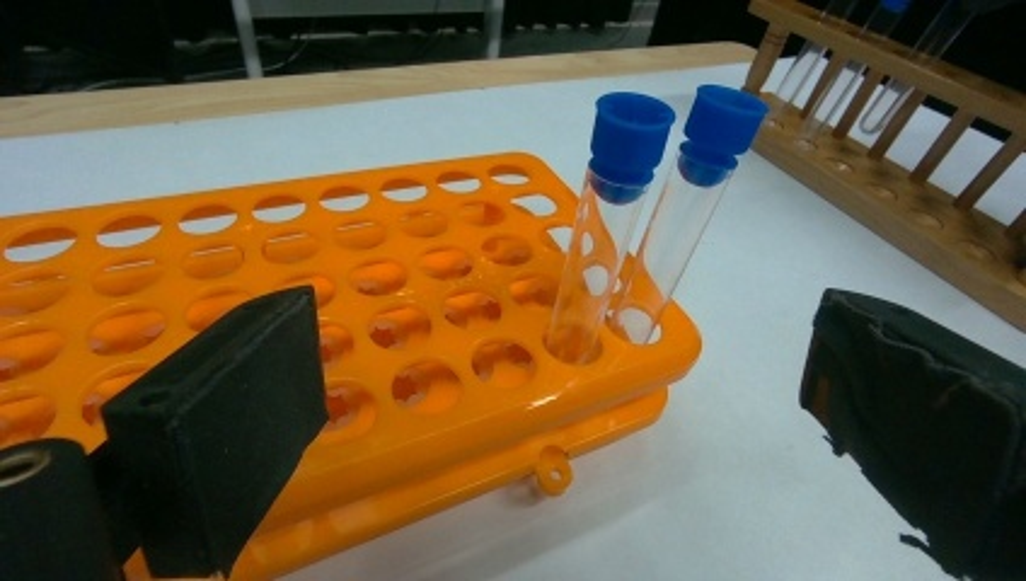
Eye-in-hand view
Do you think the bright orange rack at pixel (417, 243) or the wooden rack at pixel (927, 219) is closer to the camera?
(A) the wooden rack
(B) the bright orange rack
(B) the bright orange rack
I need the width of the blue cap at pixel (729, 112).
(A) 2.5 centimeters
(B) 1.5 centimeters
(B) 1.5 centimeters
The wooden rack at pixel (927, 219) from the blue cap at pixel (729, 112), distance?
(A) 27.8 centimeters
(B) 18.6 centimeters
(A) 27.8 centimeters
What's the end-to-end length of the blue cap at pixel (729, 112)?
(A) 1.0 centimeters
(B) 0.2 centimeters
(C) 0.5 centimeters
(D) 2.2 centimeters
(D) 2.2 centimeters
